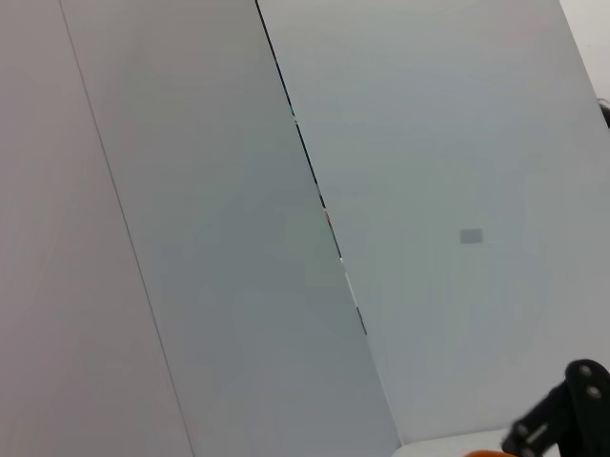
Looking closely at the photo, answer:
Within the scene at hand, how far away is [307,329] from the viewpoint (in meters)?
0.75

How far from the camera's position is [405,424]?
877mm

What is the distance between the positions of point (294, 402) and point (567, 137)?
0.48 metres

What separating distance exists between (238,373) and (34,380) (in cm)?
23.6

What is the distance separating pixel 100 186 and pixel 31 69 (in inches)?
4.35

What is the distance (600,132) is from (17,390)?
0.70m

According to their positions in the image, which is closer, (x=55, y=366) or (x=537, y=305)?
(x=55, y=366)

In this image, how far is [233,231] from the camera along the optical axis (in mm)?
681

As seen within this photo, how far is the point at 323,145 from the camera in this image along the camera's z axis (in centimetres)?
88.2

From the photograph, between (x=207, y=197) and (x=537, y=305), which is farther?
(x=537, y=305)

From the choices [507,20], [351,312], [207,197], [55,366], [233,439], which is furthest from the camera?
[351,312]

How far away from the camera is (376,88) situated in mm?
841

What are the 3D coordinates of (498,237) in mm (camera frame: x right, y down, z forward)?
(274, 9, 798)

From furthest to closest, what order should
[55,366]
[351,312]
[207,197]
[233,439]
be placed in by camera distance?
[351,312] → [207,197] → [233,439] → [55,366]

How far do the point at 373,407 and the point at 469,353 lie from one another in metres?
0.16

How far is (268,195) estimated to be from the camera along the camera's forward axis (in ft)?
2.53

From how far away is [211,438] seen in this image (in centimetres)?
54.6

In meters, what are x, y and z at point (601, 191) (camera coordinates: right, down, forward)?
(0.382, -0.050, 0.739)

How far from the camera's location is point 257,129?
0.80 metres

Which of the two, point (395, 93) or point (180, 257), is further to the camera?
point (395, 93)

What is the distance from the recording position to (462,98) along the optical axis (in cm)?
79.7

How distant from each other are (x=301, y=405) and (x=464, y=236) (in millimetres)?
329

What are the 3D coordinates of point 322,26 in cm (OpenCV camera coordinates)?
(3.5, -30.2, 85.8)
